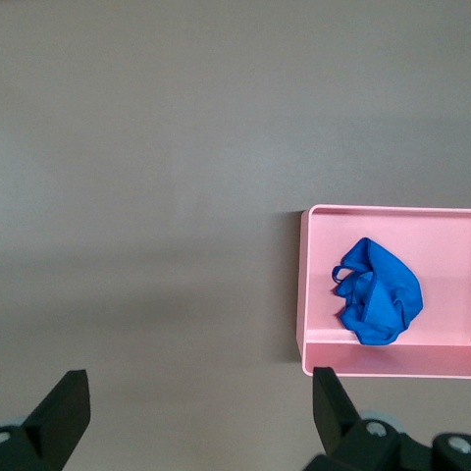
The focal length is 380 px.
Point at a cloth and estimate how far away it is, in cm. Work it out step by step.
Position in the image: (382, 293)
Endpoints: (342, 262), (406, 327)
Apparent size = √((406 - 342)² + (327 - 262)²) = 91 px
True size ≈ 14.2 cm
Distance = focal length · true size / apparent size = 380 · 14.2 / 91 = 59.3 cm
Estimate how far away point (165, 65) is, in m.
0.593
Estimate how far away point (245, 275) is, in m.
0.625
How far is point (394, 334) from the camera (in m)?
0.595
